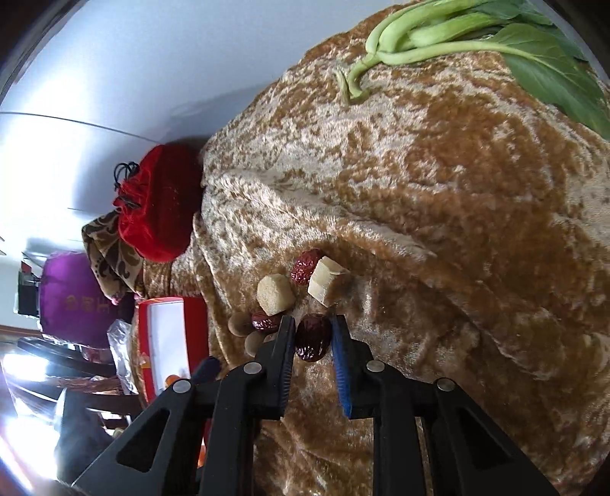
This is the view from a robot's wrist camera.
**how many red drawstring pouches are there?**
there's one red pouch.

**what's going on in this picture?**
a black gripper is reaching toward a small pile of dried red fruits and pale, tan pieces on a crinkled golden-brown cloth, with leafy greens, a red pouch and a red-edged box around it.

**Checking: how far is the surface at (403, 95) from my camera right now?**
~11.6 cm

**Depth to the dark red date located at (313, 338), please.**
~11.2 cm

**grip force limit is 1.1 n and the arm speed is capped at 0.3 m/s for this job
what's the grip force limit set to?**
1.1 n

